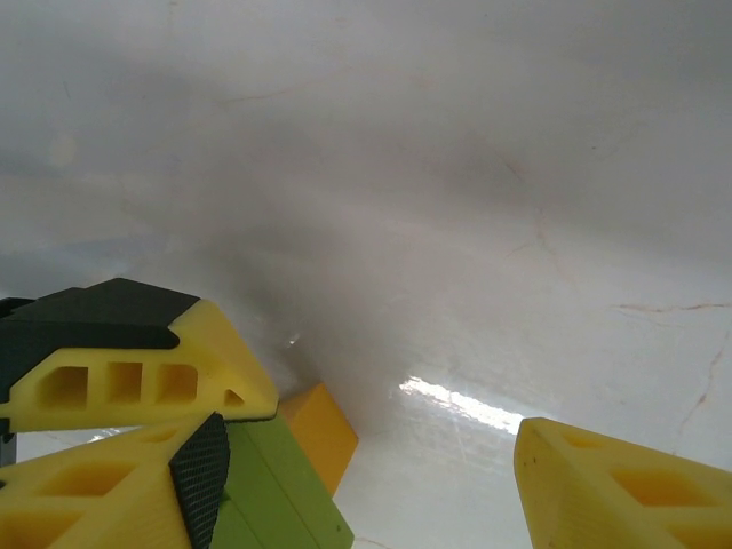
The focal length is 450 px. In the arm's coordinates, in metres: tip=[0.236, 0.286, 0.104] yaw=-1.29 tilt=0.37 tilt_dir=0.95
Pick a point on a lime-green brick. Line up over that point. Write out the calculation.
Lime-green brick: at (227, 532)
Going straight down, the gripper lands at: (421, 319)
Gap right in the picture ≈ -0.038 m
Gap up in the picture ≈ -0.036 m
Picture right, in the arm's axes = (cos(yaw), sin(yaw)) = (cos(-1.29), sin(-1.29)) = (0.277, -0.961)
Picture up, in the arm's axes = (-sin(yaw), cos(yaw)) = (0.961, 0.277)
Move = gap right × picture right + gap up × picture up = -0.038 × (0.277, -0.961) + (-0.036) × (0.961, 0.277) = (-0.045, 0.027) m
New position = tip + move = (0.236, 0.286) + (-0.045, 0.027) = (0.191, 0.313) m
Distance to move = √((-0.045)² + 0.027²) = 0.052 m
Lined up to begin with (within 0.02 m)? 0.052 ≥ 0.02, so no
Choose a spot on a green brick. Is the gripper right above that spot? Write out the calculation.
Green brick: at (272, 439)
Going straight down, the gripper lands at: (421, 319)
Gap right in the picture ≈ -0.037 m
Gap up in the picture ≈ -0.025 m
Picture right, in the arm's axes = (cos(yaw), sin(yaw)) = (cos(-1.29), sin(-1.29)) = (0.277, -0.961)
Picture up, in the arm's axes = (-sin(yaw), cos(yaw)) = (0.961, 0.277)
Move = gap right × picture right + gap up × picture up = -0.037 × (0.277, -0.961) + (-0.025) × (0.961, 0.277) = (-0.034, 0.029) m
New position = tip + move = (0.236, 0.286) + (-0.034, 0.029) = (0.202, 0.315) m
Distance to move = √((-0.034)² + 0.029²) = 0.045 m
Lined up (within 0.02 m)? 0.045 ≥ 0.02, so no
